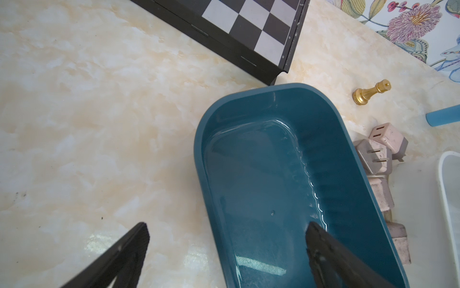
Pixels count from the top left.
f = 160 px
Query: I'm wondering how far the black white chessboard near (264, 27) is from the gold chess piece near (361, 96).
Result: 20.7 cm.
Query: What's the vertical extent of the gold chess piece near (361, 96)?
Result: 4.5 cm.
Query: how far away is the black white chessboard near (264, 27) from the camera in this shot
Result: 21.3 cm.
